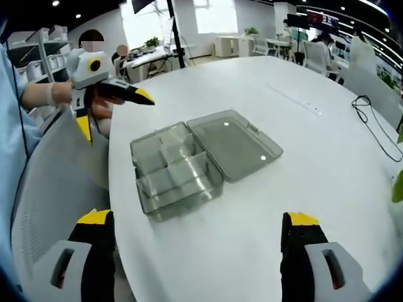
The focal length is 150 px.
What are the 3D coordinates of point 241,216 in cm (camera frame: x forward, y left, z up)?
(19.2, -5.7, -9.4)

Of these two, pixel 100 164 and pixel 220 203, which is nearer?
pixel 220 203

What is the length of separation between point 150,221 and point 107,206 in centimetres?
14.5

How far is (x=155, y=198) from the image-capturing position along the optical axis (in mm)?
227

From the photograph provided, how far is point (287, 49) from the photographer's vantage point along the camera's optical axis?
268.5 cm

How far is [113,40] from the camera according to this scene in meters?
2.902

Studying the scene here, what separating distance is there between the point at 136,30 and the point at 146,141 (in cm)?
482.0

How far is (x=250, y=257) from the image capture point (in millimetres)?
148

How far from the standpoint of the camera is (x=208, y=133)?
28.5 centimetres

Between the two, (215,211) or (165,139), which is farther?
(165,139)

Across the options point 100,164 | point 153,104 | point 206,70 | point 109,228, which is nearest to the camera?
point 109,228

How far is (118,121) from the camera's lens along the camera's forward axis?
1.429 feet

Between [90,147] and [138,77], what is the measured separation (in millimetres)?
2509

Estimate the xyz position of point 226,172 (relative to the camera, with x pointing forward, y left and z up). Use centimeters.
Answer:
(21.2, -3.7, -3.2)

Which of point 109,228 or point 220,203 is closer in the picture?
point 109,228

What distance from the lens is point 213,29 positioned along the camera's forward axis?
11.711 feet

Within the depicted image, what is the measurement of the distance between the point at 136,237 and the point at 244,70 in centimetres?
77.0

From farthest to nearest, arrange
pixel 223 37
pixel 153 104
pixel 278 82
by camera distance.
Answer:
pixel 223 37 → pixel 278 82 → pixel 153 104

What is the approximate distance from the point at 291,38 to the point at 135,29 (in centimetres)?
435.7

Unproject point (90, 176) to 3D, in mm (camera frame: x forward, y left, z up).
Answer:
(264, 249, -58)

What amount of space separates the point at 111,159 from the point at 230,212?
286 mm

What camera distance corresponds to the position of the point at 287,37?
2454 mm

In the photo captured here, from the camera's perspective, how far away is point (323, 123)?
0.308 metres
